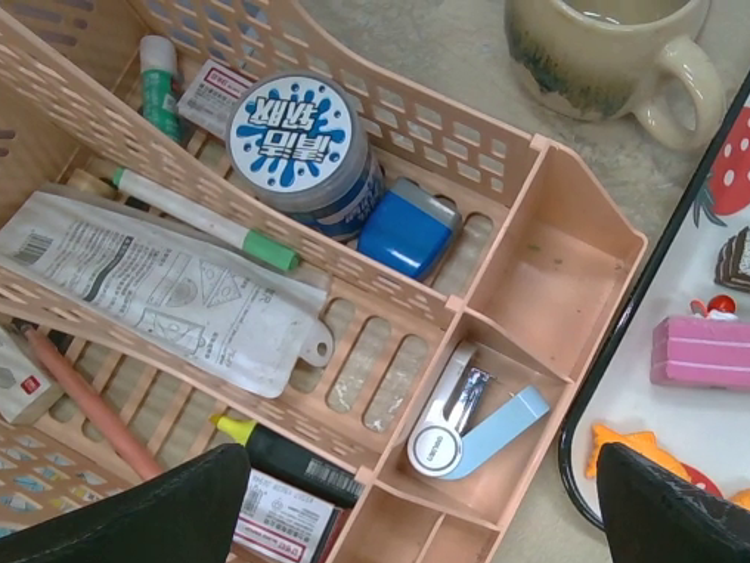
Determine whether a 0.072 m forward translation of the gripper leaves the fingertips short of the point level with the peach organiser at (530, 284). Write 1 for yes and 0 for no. 1
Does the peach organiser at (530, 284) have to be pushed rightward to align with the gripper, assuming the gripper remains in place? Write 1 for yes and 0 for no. 0
